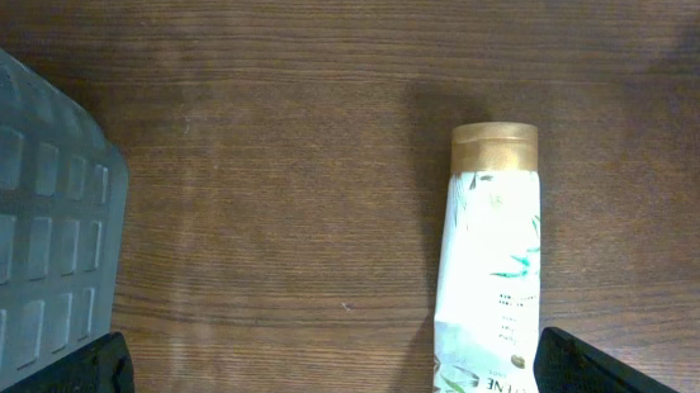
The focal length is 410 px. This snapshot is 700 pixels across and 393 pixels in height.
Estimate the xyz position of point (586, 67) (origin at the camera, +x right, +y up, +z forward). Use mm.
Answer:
(158, 86, 281)

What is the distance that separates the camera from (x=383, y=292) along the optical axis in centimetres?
26.5

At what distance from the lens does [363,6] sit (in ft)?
0.94

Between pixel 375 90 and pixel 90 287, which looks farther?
pixel 375 90

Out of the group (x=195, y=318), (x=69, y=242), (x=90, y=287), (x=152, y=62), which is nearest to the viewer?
(x=69, y=242)

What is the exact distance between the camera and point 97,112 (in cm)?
28.1

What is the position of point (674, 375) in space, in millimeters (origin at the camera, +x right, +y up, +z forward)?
(201, -111, 257)

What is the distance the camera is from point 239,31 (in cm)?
28.7

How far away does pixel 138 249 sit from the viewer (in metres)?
0.27

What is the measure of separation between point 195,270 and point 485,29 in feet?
0.83

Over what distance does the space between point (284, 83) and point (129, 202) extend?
133 millimetres

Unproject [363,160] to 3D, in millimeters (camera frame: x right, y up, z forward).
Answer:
(8, 24, 275)

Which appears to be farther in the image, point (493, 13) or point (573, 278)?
point (493, 13)

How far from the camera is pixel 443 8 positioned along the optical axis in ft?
0.94

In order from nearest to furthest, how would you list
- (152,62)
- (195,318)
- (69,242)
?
(69,242), (195,318), (152,62)

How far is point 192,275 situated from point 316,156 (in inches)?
4.49

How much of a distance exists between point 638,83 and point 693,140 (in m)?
0.05

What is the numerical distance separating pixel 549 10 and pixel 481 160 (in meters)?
0.13

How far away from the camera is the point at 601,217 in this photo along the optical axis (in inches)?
10.59

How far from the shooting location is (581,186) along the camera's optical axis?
0.891 ft

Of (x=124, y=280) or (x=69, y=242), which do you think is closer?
(x=69, y=242)

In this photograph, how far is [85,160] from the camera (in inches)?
8.34

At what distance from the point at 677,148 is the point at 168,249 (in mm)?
341
